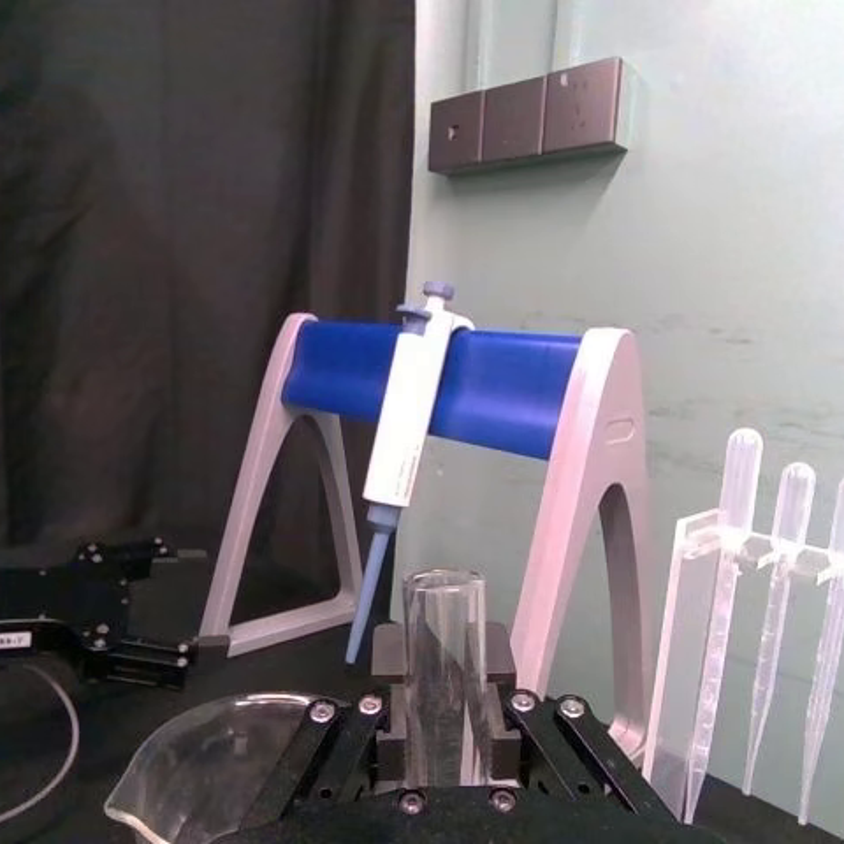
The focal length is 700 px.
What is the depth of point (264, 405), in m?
0.548
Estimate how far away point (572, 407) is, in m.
0.349
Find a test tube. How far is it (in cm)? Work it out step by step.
Location: (445, 602)
Opposite edges: (404, 679), (483, 678)
Size in the image = sqrt((483 - 404)^2 + (679 - 678)^2) = 79 px
Actual size ≈ 1.6 cm
Distance from the camera = focal length * actual size / size in the image = 700 * 1.6 / 79 = 14.2 cm
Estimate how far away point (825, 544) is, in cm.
64.0
